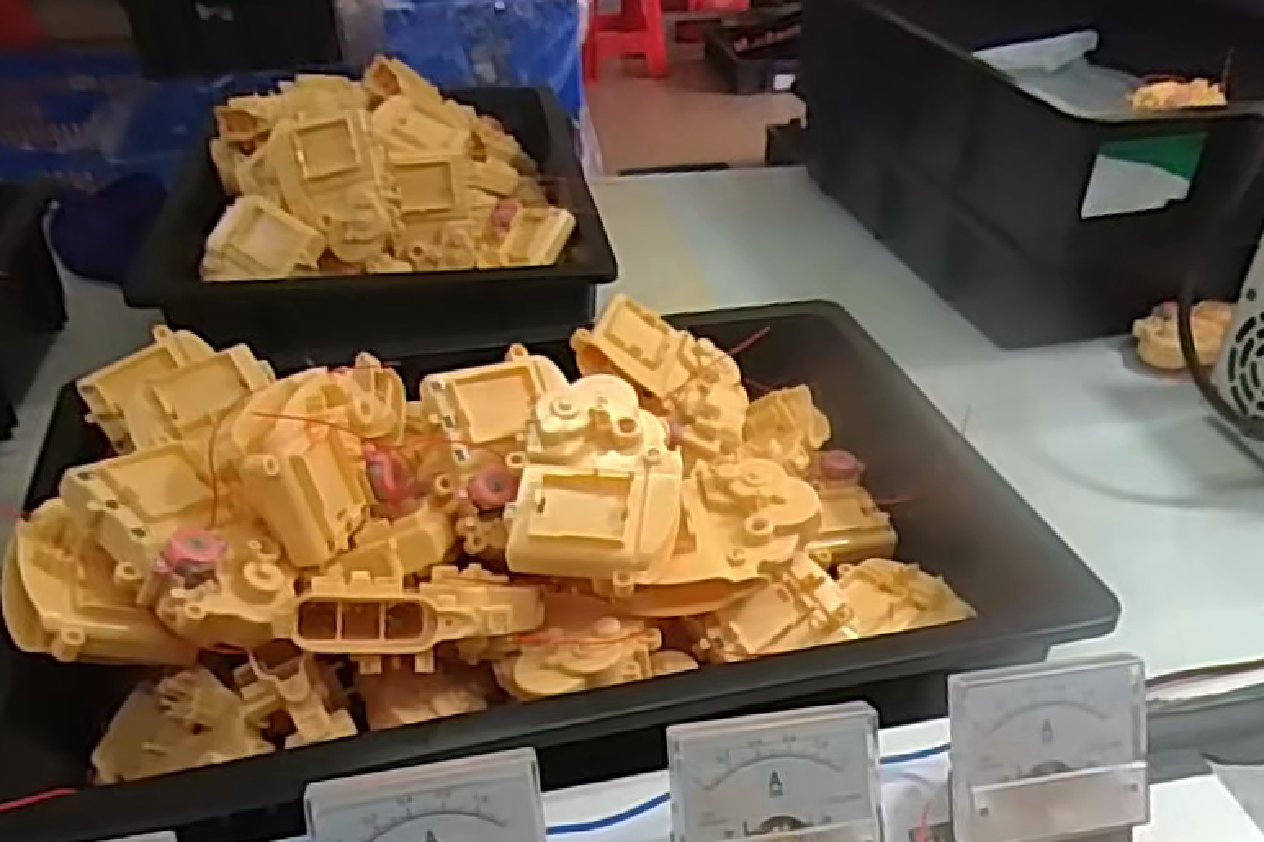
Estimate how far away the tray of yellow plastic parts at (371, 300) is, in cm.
82.8
